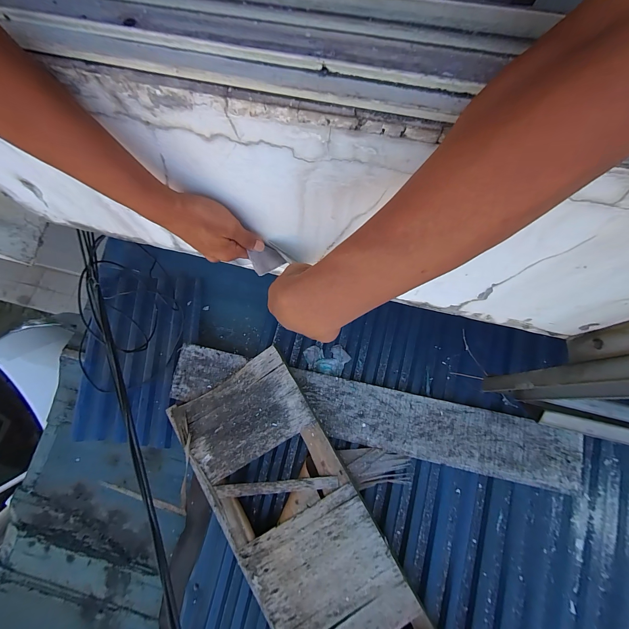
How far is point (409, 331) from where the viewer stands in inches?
40.01

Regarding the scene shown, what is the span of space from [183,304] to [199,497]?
2.236ft

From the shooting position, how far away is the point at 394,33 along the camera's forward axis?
21.2cm

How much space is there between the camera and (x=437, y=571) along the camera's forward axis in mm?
894

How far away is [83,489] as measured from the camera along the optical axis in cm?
103.6

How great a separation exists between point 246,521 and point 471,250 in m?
1.043

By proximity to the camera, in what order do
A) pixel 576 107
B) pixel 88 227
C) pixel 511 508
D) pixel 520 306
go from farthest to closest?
1. pixel 511 508
2. pixel 88 227
3. pixel 520 306
4. pixel 576 107

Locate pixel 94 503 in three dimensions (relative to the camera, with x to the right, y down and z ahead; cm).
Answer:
(-79.7, 68.3, 102.8)

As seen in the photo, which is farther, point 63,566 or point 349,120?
point 63,566

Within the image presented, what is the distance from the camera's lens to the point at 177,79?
0.727 ft

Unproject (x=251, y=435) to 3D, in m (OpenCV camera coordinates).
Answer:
(-0.201, 0.387, 0.910)

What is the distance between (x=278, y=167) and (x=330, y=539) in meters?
1.004

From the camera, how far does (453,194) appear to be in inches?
6.48

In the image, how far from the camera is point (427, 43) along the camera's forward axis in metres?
0.212

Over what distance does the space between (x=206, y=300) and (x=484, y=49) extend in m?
1.062

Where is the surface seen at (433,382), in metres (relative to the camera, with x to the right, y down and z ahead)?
(0.410, 0.234, 0.982)

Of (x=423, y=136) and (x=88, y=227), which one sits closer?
(x=423, y=136)

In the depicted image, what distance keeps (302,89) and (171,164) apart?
0.179 meters

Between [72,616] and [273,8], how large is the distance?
1.660m

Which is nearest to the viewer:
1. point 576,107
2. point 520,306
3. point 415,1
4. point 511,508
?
point 576,107

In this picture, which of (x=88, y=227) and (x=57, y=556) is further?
(x=57, y=556)

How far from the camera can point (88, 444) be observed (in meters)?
1.063

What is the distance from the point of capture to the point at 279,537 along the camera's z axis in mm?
862
